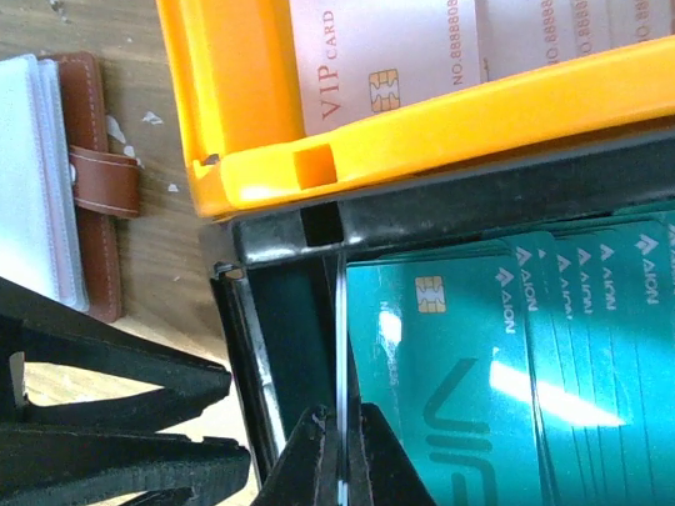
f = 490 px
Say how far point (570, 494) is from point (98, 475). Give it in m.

approx. 0.125 m

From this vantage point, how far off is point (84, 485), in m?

approx. 0.099 m

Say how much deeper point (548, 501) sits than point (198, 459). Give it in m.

approx. 0.021 m

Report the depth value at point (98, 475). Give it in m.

approx. 0.101 m

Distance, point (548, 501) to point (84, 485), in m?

approx. 0.124 m

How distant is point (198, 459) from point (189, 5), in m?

approx. 0.111 m

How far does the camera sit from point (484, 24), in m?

approx. 0.131 m

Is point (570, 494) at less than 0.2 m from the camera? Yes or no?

yes

